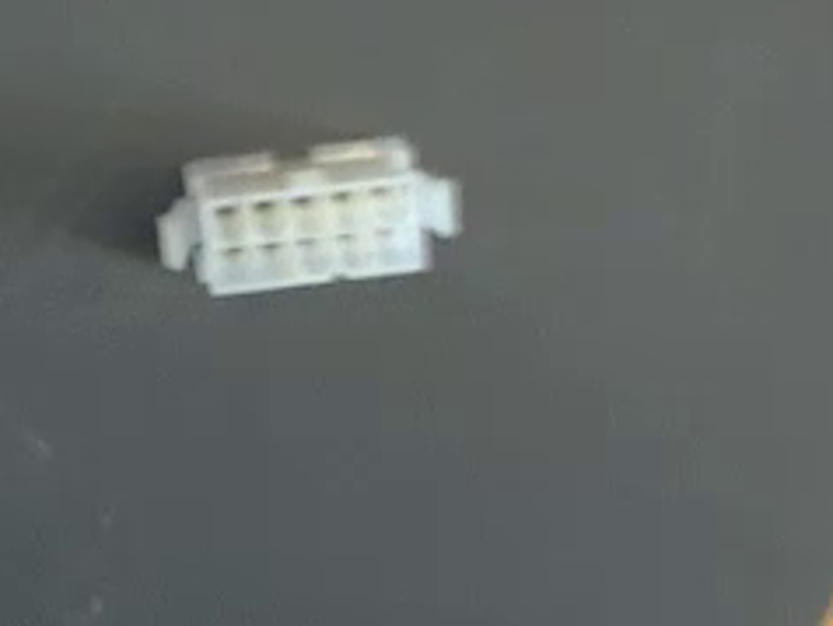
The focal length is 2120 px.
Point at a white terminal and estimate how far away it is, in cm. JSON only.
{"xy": [306, 225], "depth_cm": 21.7}
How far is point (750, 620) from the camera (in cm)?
25.5
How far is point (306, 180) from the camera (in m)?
0.223
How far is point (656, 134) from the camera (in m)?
0.236
